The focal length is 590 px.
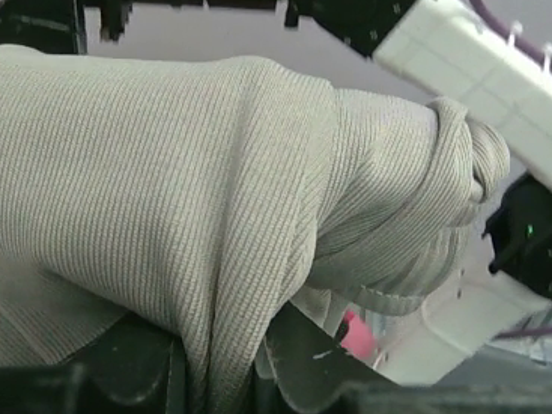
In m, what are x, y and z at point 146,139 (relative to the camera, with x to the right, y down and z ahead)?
(-0.021, -0.011, 0.095)

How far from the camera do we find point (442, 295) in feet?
1.705

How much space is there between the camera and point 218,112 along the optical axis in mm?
99

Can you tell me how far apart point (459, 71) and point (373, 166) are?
30.4cm

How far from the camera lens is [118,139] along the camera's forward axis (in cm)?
9.5

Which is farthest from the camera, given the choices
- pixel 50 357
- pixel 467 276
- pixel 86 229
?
pixel 467 276

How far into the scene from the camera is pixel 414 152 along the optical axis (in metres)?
0.121

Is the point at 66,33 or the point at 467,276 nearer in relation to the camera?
the point at 66,33

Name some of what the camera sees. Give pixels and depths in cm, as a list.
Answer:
- ribbed grey cloth (179, 176): 9.2 cm

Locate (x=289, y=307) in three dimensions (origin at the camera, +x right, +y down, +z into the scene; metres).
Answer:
(0.002, 0.018, 0.104)

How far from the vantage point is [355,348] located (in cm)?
53.4

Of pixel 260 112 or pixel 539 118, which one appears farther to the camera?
pixel 539 118

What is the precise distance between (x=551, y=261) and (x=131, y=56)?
1.925 feet

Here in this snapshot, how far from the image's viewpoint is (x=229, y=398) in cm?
8.5

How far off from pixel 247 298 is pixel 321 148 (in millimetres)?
31

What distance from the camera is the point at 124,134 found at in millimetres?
96

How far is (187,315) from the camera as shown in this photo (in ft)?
0.280

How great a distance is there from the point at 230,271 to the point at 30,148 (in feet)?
0.136
